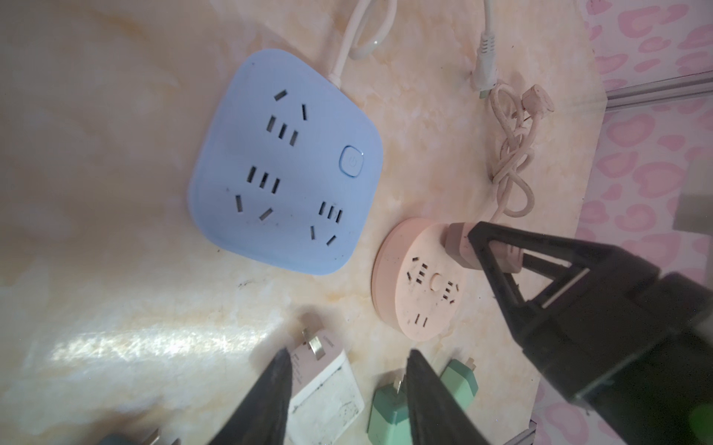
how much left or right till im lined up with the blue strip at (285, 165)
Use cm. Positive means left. 3.2
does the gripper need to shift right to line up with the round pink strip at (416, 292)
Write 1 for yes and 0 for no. 1
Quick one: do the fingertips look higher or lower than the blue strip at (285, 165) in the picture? lower
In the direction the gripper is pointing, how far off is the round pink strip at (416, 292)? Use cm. 9.6
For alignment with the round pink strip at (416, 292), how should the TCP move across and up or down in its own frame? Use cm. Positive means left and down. (-5.6, 5.3)
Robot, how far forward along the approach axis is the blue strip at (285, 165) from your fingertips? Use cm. 6.3
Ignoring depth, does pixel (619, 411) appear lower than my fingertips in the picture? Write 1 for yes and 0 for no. 1
